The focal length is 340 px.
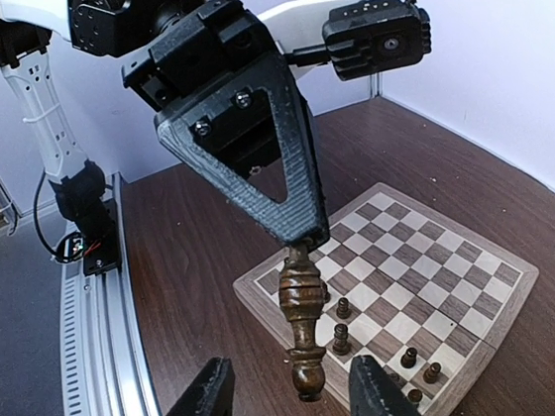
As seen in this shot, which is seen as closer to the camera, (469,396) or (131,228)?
(469,396)

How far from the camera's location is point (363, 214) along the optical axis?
475 millimetres

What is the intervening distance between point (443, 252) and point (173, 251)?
39.4cm

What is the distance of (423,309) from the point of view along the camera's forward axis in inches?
13.40

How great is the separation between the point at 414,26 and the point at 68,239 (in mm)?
648

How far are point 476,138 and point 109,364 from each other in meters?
0.786

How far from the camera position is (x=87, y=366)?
0.356 metres

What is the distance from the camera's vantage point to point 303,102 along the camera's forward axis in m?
0.157

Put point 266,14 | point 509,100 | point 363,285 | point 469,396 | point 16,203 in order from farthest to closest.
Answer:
1. point 16,203
2. point 509,100
3. point 363,285
4. point 469,396
5. point 266,14

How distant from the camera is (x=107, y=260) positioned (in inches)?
19.35

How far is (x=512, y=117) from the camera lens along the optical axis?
533 millimetres

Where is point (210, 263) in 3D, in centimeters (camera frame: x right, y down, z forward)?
(-9.7, 8.2, 47.8)

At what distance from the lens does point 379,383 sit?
74 millimetres

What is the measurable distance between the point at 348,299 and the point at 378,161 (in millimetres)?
333

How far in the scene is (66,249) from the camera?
546 millimetres

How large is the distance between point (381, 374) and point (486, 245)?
402mm

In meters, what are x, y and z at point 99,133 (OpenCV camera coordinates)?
(-0.398, -0.162, 0.665)

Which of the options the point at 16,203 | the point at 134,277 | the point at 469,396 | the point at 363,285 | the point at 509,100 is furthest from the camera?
the point at 16,203

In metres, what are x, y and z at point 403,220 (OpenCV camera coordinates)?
(0.178, 0.019, 0.453)

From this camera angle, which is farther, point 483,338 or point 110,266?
point 110,266

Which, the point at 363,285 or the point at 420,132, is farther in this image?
the point at 420,132

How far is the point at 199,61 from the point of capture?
0.133 metres

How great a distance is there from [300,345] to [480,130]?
702mm
